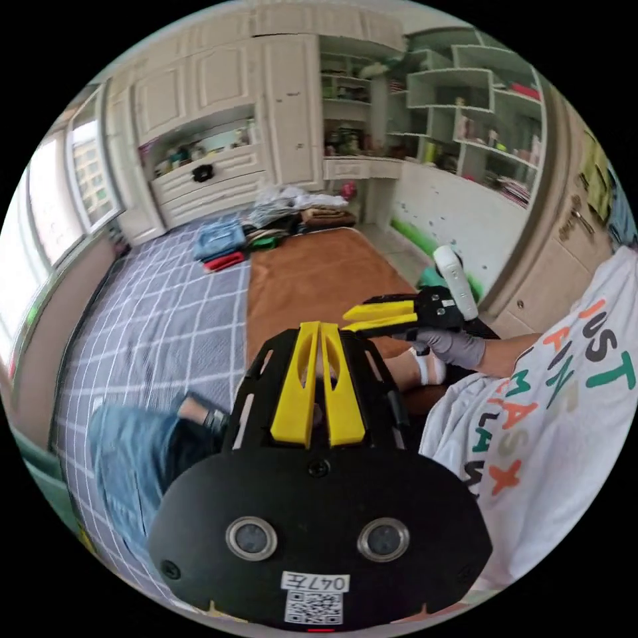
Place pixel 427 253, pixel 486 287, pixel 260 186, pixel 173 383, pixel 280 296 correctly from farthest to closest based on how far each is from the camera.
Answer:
pixel 427 253
pixel 260 186
pixel 486 287
pixel 280 296
pixel 173 383

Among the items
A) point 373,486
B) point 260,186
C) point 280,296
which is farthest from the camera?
point 260,186

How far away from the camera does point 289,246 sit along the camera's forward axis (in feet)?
4.094

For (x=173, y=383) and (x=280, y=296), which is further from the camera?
(x=280, y=296)

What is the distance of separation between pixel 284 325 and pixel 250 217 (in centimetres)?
99.7

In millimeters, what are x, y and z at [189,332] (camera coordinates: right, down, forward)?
(-627, 41, 763)

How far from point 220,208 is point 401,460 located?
2.541 meters

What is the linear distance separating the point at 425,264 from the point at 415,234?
1.506ft

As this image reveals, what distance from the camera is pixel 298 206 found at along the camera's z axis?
4.332ft

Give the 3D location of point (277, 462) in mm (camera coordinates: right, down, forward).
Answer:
(-13, 43, 47)

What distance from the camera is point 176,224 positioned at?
5.644 feet

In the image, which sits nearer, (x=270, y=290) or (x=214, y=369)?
(x=214, y=369)

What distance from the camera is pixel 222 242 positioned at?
3.671ft

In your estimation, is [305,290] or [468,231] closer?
[305,290]

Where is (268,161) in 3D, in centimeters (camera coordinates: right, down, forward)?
(-56.8, -176.0, 152.9)

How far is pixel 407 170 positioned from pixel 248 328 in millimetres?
2836

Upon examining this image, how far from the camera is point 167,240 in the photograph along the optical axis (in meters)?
1.619

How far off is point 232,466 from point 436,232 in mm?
2596

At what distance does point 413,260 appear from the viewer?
228.8 cm

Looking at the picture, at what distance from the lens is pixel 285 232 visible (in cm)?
132.5

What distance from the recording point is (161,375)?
612mm

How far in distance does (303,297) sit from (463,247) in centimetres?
189.0

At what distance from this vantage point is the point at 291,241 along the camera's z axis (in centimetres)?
129.5
